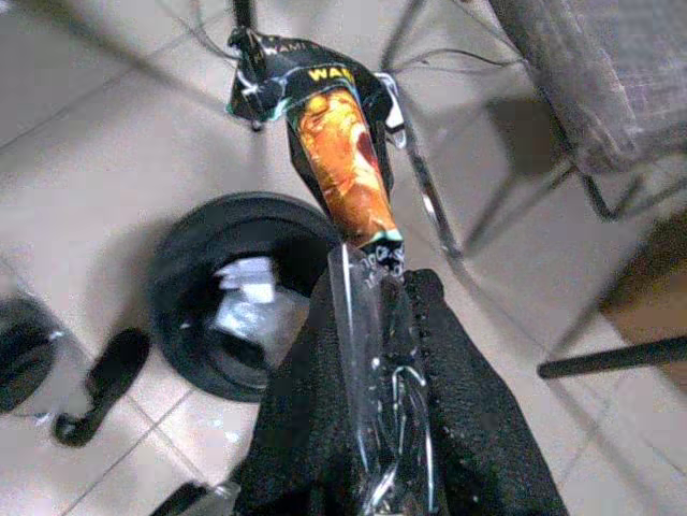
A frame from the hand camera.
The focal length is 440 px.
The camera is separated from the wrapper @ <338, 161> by 109 millimetres.
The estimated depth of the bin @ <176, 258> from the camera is 522 millimetres.
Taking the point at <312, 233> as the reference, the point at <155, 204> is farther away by 201 millimetres.
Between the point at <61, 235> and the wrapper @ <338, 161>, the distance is 769 millimetres.
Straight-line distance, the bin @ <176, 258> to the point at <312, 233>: 167 millimetres.
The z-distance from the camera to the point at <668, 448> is 760 millimetres.
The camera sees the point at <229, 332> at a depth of 650 millimetres.
